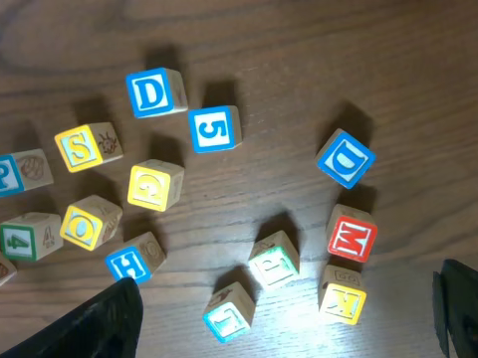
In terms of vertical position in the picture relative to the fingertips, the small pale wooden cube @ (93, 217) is further up.
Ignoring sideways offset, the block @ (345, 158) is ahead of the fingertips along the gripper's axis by 5.4 inches.
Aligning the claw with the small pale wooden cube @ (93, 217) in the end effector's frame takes 5.7 inches to the left and 2.4 inches down.
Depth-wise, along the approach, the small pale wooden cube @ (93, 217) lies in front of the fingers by 5.6 inches.
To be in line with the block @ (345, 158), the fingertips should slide 1.8 inches to the right.
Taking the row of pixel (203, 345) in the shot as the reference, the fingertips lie above it.
